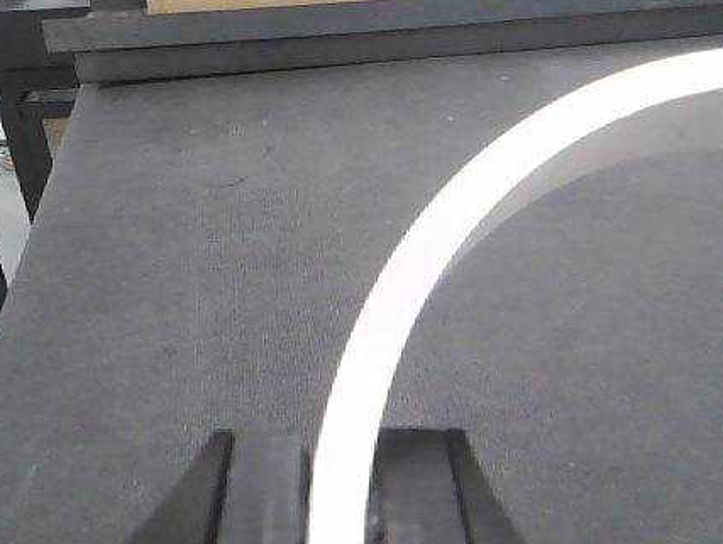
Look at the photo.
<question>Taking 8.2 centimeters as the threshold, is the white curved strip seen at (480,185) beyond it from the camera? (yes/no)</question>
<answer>Yes</answer>
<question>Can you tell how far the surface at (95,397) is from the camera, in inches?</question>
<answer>Around 20.5 inches</answer>
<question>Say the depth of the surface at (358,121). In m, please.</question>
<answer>Around 0.855 meters</answer>
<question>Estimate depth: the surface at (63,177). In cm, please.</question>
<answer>Around 78.6 centimeters</answer>
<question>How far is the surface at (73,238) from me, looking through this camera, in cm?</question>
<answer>Around 69.3 centimeters</answer>
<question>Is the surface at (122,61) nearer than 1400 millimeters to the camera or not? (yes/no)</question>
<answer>Yes</answer>
